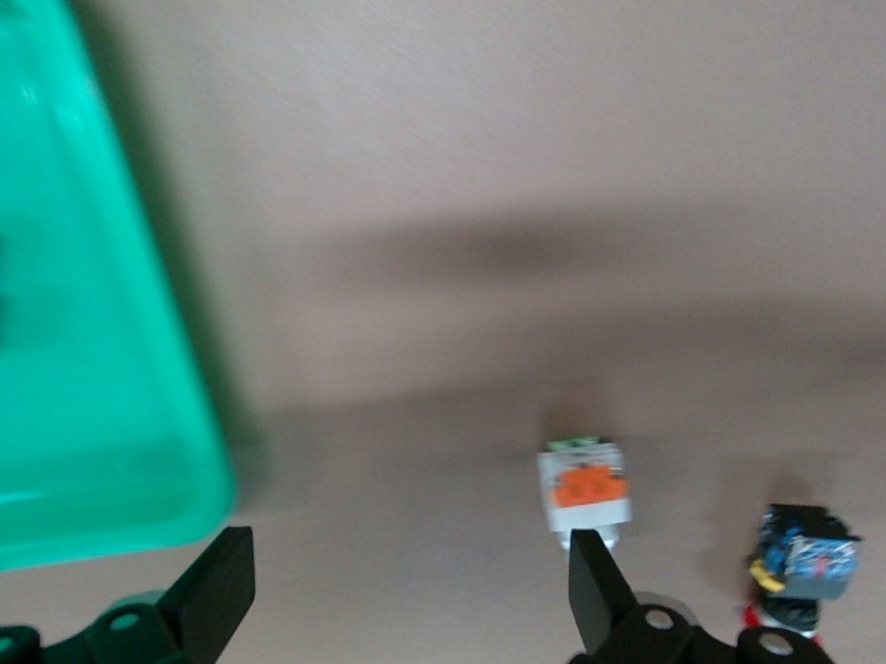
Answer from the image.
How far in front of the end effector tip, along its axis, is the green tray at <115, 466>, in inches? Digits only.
4.8
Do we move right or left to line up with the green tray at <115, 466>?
left
